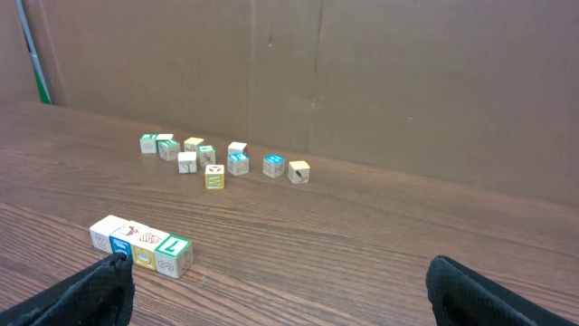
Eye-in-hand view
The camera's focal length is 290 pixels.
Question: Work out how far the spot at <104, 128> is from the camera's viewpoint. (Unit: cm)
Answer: Roughly 72.1 cm.

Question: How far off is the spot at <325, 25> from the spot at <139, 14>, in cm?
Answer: About 45.0 cm, straight-line.

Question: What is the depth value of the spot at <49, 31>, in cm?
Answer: The camera is 82.3 cm from the spot at <49, 31>.

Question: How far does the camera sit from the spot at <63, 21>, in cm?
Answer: Estimated at 79.1 cm.

